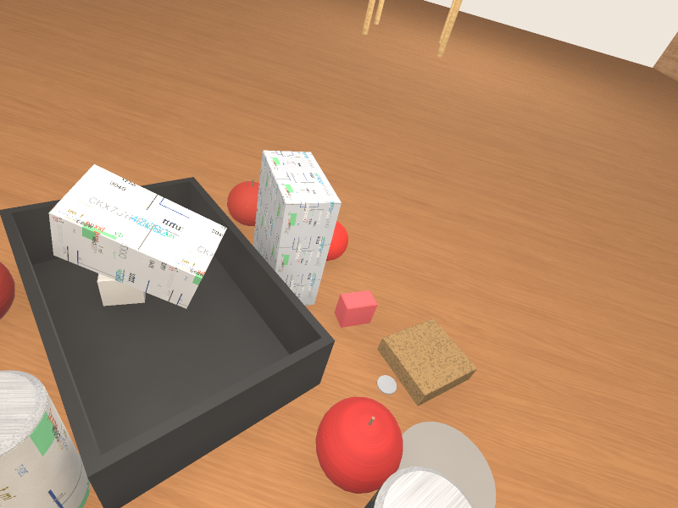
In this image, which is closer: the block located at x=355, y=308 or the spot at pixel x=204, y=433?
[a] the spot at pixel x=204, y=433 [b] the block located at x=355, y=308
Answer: [a]
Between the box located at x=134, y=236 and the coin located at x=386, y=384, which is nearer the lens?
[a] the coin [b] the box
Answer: [b]
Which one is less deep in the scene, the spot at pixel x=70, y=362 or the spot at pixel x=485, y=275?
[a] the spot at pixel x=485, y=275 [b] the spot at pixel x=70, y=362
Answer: [b]
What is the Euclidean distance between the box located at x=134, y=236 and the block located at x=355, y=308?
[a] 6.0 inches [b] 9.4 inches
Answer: [b]
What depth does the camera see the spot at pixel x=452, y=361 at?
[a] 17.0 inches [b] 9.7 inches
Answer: [a]
